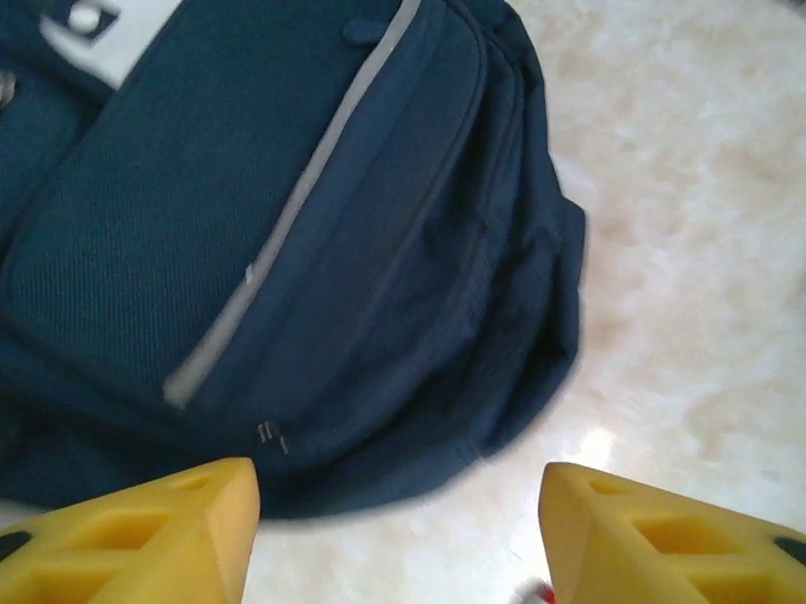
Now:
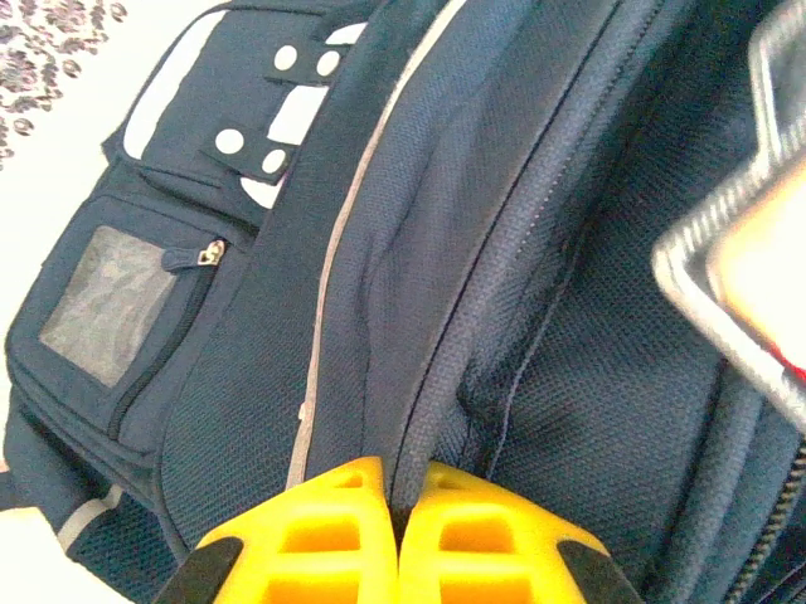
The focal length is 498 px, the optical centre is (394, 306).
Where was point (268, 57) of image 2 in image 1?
out of view
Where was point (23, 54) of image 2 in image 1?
out of view
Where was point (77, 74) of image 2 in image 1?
out of view
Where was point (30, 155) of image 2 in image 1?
out of view
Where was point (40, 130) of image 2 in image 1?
out of view
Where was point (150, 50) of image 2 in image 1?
out of view
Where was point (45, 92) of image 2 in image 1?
out of view
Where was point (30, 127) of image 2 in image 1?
out of view
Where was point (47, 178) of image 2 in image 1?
out of view
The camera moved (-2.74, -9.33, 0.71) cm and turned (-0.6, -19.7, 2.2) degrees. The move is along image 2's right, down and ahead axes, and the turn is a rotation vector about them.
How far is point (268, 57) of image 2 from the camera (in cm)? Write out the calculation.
Same point in image 1: out of view, so can't triangulate
Depth: about 28.8 cm
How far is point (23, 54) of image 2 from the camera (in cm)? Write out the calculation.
Same point in image 1: out of view, so can't triangulate
Depth: about 35.8 cm
